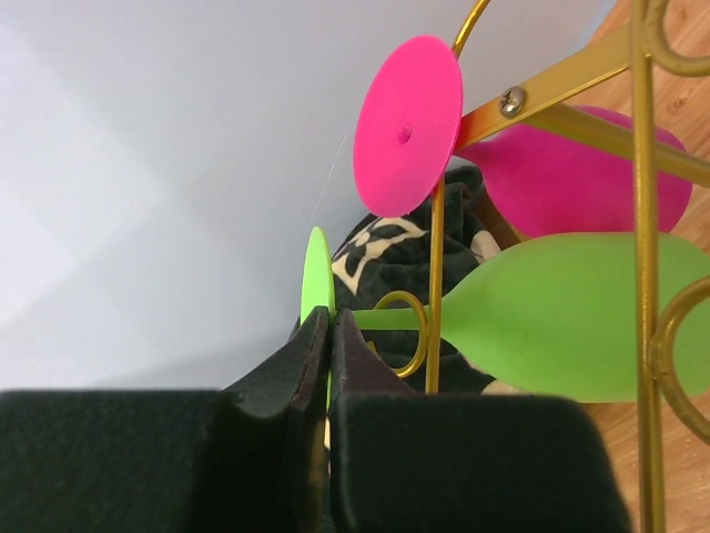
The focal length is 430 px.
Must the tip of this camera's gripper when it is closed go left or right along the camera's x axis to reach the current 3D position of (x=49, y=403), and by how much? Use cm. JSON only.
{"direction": "left", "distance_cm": 1.7}

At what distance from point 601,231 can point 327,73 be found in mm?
378

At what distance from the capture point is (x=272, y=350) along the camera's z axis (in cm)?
84.8

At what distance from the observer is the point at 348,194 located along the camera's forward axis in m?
0.61

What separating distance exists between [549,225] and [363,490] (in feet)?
0.67

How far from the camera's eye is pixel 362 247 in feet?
1.75

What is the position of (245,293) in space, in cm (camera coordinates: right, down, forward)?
(-17.7, 5.0, 72.1)

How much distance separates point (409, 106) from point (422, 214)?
1.216 feet

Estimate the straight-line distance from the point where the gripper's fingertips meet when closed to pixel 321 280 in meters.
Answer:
0.02

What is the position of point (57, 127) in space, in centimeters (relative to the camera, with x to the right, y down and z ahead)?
(-32.6, -15.1, 47.3)

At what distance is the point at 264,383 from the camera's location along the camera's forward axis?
82 mm

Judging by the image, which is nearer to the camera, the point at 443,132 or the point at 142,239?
the point at 443,132

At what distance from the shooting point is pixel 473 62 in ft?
1.67

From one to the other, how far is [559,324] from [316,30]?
1.354 feet

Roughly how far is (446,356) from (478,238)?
0.18 metres

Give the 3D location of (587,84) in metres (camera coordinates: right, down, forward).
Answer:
(0.063, -0.048, 0.114)

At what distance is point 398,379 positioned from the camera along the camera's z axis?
0.284ft

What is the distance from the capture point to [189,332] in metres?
0.76

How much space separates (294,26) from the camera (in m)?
0.45

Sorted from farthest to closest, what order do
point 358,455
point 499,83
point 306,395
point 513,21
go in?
point 499,83
point 513,21
point 306,395
point 358,455

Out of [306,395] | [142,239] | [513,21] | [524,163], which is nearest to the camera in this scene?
[306,395]

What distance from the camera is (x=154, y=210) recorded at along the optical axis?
22.49 inches

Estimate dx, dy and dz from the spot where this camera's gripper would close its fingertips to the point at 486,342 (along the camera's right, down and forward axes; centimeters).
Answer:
(6.0, 1.2, 2.2)

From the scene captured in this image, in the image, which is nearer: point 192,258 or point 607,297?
point 607,297

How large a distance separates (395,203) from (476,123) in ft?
0.14

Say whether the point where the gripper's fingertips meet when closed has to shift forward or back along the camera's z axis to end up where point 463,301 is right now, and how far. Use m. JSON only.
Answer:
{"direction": "forward", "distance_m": 0.028}
